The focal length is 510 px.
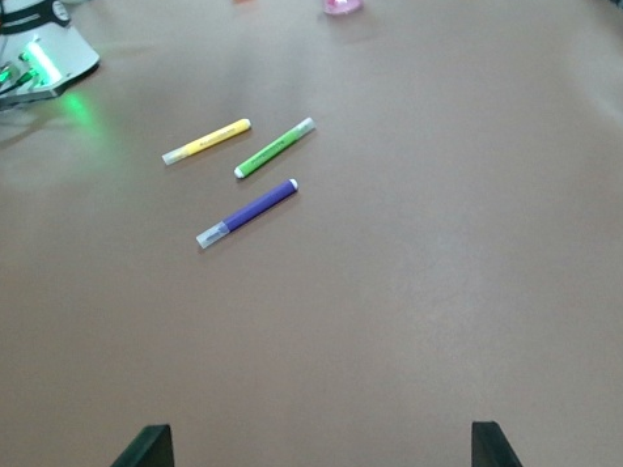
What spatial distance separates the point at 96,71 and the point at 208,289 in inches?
30.88

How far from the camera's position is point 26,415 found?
472 mm

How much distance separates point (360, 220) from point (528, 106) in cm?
26.4

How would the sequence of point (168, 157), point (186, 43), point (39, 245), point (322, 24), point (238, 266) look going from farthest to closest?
point (186, 43), point (322, 24), point (168, 157), point (39, 245), point (238, 266)

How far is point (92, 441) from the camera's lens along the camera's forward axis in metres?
0.430

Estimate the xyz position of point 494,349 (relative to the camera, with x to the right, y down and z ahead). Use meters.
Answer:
(0.142, 0.091, 0.382)

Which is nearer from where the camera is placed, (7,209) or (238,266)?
(238,266)

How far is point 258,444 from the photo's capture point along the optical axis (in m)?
0.384

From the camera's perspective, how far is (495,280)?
43.0 centimetres

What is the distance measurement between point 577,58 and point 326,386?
554 millimetres

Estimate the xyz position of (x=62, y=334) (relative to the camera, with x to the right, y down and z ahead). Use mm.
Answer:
(-254, 104, 537)

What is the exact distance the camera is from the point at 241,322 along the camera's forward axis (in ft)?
1.574

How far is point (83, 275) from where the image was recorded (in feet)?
1.975

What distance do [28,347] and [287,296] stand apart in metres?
0.277

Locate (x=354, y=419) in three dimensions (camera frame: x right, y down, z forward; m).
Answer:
(0.032, 0.140, 0.376)

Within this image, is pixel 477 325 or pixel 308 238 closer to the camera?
pixel 477 325

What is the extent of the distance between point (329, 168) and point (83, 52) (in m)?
0.727

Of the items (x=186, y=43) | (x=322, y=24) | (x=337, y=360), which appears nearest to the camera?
(x=337, y=360)

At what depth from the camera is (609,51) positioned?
64.3 cm

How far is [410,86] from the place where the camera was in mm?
713

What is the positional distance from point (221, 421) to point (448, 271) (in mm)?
232

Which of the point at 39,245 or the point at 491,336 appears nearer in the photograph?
the point at 491,336

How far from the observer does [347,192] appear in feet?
1.892
